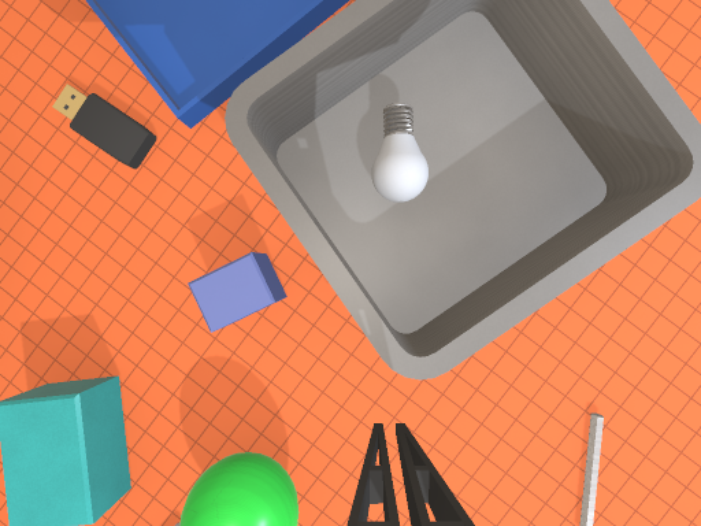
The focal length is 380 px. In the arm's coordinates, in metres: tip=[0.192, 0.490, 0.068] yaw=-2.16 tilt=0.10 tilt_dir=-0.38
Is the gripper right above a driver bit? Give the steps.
Driver bit: pixel (592, 470)
Going straight down, the gripper lands at: (382, 387)
Gap right in the picture: about 0.084 m
Gap up in the picture: about -0.033 m
Picture right, in the arm's axes = (cos(yaw), sin(yaw)) = (cos(-2.16), sin(-2.16)) = (-0.556, -0.831)
Picture up, in the arm's axes = (-sin(yaw), cos(yaw)) = (0.831, -0.556)
Move = gap right * picture right + gap up * picture up = 0.084 * (-0.556, -0.831) + (-0.033) * (0.831, -0.556) = (-0.074, -0.051) m
Goal = tip + move = (0.192, 0.490) + (-0.074, -0.051) = (0.118, 0.439) m
Distance to move = sqrt((-0.074)^2 + (-0.051)^2) = 0.090 m
Lined up (within 0.02 m)? 0.090 >= 0.02, so no
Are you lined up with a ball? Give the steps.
Ball: pixel (243, 493)
Going straight down, the gripper lands at: (382, 387)
Gap right in the picture: about -0.050 m
Gap up in the picture: about -0.025 m
Picture right, in the arm's axes = (cos(yaw), sin(yaw)) = (cos(-2.16), sin(-2.16)) = (-0.556, -0.831)
Picture up, in the arm's axes = (-sin(yaw), cos(yaw)) = (0.831, -0.556)
Move = gap right * picture right + gap up * picture up = -0.050 * (-0.556, -0.831) + (-0.025) * (0.831, -0.556) = (0.007, 0.055) m
Goal = tip + move = (0.192, 0.490) + (0.007, 0.055) = (0.199, 0.545) m
Distance to move = sqrt(0.007^2 + 0.055^2) = 0.055 m
Lined up (within 0.02 m)? 0.055 >= 0.02, so no
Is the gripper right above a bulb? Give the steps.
Bulb: pixel (399, 158)
Going straight down, the gripper lands at: (382, 387)
Gap right in the picture: about 0.006 m
Gap up in the picture: about 0.092 m
Picture right, in the arm's axes = (cos(yaw), sin(yaw)) = (cos(-2.16), sin(-2.16)) = (-0.556, -0.831)
Picture up, in the arm's axes = (-sin(yaw), cos(yaw)) = (0.831, -0.556)
Move = gap right * picture right + gap up * picture up = 0.006 * (-0.556, -0.831) + 0.092 * (0.831, -0.556) = (0.073, -0.056) m
Goal = tip + move = (0.192, 0.490) + (0.073, -0.056) = (0.265, 0.434) m
Distance to move = sqrt(0.073^2 + (-0.056)^2) = 0.092 m
Lined up (within 0.02 m)? 0.092 >= 0.02, so no
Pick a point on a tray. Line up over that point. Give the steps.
Tray: pixel (500, 145)
Going straight down, the gripper lands at: (382, 387)
Gap right in the picture: about 0.051 m
Gap up in the picture: about 0.102 m
Picture right, in the arm's axes = (cos(yaw), sin(yaw)) = (cos(-2.16), sin(-2.16)) = (-0.556, -0.831)
Picture up, in the arm's axes = (-sin(yaw), cos(yaw)) = (0.831, -0.556)
Move = gap right * picture right + gap up * picture up = 0.051 * (-0.556, -0.831) + 0.102 * (0.831, -0.556) = (0.056, -0.099) m
Goal = tip + move = (0.192, 0.490) + (0.056, -0.099) = (0.248, 0.391) m
Distance to move = sqrt(0.056^2 + (-0.099)^2) = 0.114 m
Lined up to begin with (within 0.02 m)? 0.114 >= 0.02, so no
